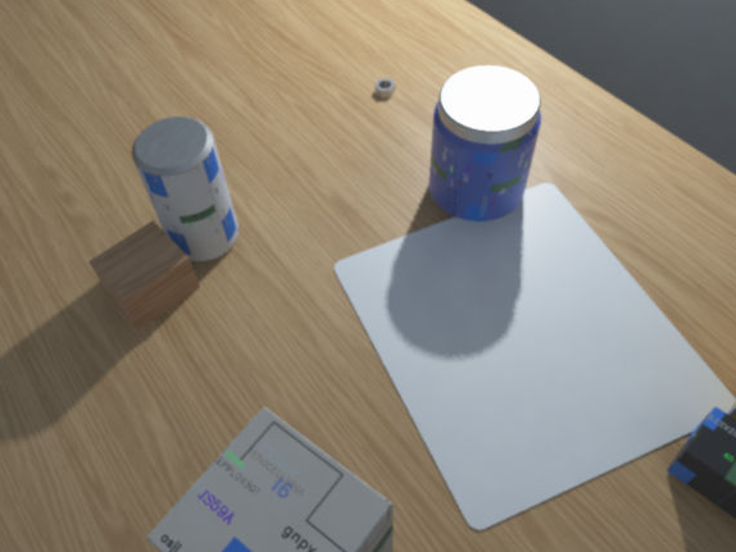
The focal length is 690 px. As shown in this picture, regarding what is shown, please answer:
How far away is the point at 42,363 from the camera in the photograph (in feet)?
1.85

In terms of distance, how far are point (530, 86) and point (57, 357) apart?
0.46 meters

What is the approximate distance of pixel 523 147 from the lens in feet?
1.86

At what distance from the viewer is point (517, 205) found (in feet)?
2.09

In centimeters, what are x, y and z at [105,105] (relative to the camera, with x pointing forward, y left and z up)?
(75.0, 29.3, 19.0)

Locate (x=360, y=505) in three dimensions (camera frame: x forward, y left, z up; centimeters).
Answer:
(28.4, 0.3, -9.5)

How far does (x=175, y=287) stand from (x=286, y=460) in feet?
1.06

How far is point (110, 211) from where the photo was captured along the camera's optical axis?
659 mm

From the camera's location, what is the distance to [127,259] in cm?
57.0

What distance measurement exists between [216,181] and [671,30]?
639mm

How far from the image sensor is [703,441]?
0.47 metres

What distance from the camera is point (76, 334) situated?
0.58 m

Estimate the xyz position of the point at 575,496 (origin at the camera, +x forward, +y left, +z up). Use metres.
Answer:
(0.494, -0.145, -0.155)

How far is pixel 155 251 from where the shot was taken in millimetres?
574

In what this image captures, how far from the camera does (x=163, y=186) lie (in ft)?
1.75
